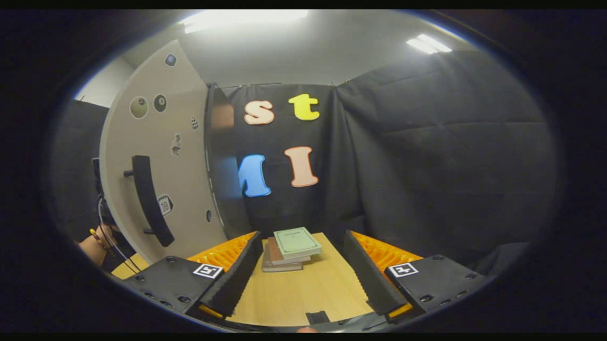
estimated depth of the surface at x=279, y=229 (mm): 1012
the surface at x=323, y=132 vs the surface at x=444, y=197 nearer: surface at x=444, y=197
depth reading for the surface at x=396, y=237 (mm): 767
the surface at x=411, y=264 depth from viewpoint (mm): 71
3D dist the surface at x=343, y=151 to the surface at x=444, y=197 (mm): 675
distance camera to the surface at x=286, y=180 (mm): 1009
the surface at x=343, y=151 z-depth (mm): 1045
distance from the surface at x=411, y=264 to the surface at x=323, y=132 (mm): 1066
